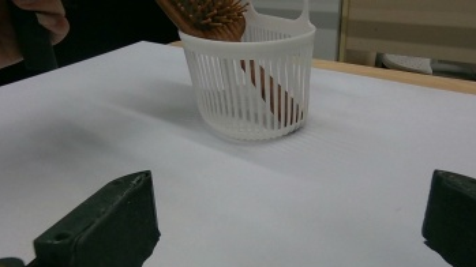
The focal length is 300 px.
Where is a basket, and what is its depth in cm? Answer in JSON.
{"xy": [248, 87], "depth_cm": 26.3}
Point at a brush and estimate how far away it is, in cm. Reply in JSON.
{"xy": [203, 17], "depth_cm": 27.6}
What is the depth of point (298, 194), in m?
0.231
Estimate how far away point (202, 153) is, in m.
0.285
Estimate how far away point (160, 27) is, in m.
1.194
